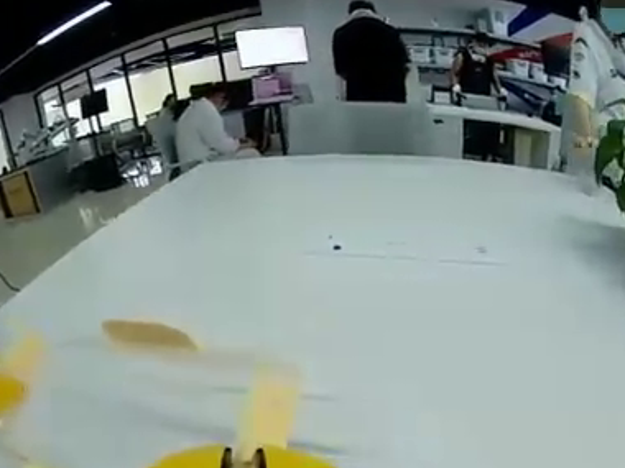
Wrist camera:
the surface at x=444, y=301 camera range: 36 cm
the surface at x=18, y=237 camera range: 273 cm
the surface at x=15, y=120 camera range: 403 cm
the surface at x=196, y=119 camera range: 203 cm
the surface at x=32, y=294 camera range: 41 cm
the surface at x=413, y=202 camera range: 61 cm
